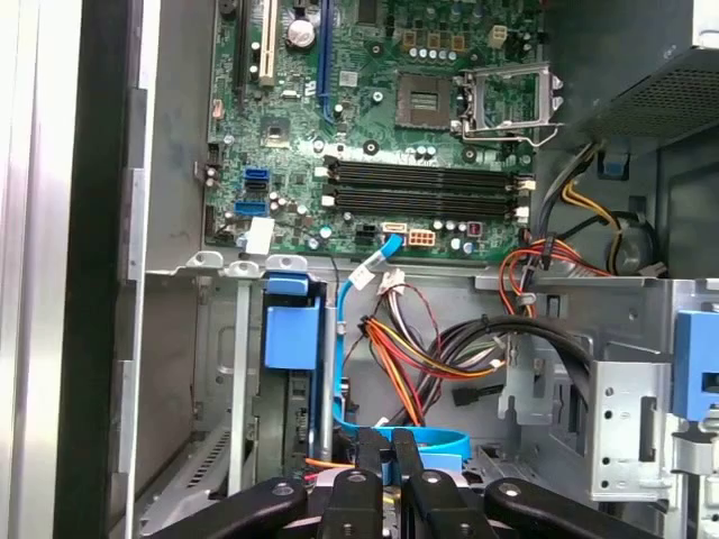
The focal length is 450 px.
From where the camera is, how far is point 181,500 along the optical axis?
0.213 metres

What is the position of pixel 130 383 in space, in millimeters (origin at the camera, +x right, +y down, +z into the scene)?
(-90, 43, 174)

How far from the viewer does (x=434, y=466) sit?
157 millimetres

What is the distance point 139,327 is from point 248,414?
5.9cm

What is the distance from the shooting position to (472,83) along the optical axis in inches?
12.95

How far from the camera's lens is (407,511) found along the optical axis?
0.111 metres

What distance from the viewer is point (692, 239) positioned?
0.315 meters

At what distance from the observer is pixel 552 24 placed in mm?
333

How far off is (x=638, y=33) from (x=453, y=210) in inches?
5.79

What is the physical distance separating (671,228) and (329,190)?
261 millimetres

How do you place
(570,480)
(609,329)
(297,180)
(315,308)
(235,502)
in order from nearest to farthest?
1. (235,502)
2. (315,308)
3. (609,329)
4. (570,480)
5. (297,180)

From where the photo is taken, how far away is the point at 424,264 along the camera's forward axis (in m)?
0.339

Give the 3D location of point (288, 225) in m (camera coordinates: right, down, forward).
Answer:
(-0.051, -0.036, 0.321)

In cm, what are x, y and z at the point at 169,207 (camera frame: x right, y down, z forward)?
(-11.2, -4.0, 26.1)

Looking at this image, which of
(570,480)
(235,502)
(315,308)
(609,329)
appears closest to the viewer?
(235,502)

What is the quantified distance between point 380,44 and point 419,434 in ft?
0.904

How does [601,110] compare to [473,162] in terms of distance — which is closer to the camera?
[601,110]

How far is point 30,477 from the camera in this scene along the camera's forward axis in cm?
33.1

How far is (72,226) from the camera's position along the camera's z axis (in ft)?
0.547

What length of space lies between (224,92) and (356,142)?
0.338 ft

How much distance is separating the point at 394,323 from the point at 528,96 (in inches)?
7.90

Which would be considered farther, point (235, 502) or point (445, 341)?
point (445, 341)

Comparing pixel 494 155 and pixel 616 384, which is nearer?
pixel 616 384
